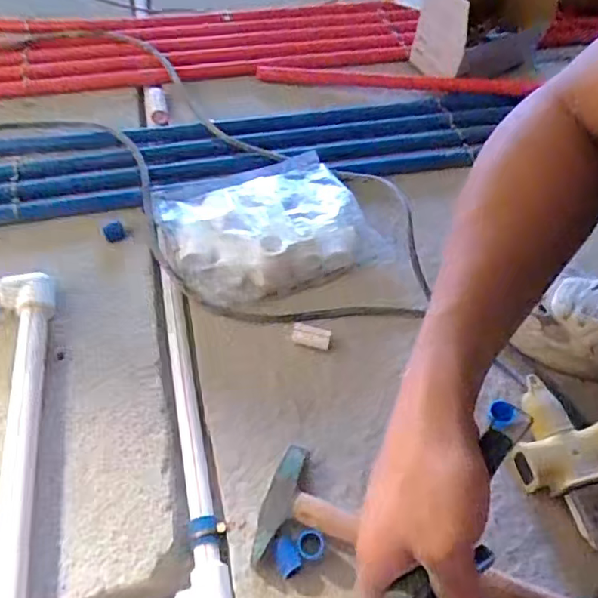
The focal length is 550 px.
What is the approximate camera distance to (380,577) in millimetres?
300

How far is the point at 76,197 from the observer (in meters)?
0.669

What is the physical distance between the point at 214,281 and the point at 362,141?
0.312 m

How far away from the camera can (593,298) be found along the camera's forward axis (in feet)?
1.727

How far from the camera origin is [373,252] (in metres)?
0.630

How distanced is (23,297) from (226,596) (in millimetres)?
344

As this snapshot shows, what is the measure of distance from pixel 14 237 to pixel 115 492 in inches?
13.03

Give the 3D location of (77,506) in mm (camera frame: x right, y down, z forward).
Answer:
(-188, 176, 473)

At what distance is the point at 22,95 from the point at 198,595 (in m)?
0.699

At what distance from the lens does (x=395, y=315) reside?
600 millimetres

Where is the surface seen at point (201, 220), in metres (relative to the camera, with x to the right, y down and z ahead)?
(-0.106, -0.085, 0.602)

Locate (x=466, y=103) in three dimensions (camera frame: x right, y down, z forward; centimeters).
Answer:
(24.9, -29.0, 81.6)

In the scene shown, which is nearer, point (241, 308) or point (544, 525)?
point (544, 525)

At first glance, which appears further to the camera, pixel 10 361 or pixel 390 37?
pixel 390 37

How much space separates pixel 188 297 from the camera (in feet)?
1.934

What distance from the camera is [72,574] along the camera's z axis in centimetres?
44.5

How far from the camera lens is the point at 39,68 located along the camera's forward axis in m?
0.798

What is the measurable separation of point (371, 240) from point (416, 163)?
0.565 ft

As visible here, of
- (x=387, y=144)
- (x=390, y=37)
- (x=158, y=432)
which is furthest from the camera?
(x=390, y=37)

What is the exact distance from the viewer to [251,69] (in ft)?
2.766

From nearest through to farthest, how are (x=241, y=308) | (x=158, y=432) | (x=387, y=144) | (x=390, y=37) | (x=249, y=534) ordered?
(x=249, y=534), (x=158, y=432), (x=241, y=308), (x=387, y=144), (x=390, y=37)

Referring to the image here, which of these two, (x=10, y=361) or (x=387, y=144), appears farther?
(x=387, y=144)

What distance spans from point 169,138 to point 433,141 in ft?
1.177
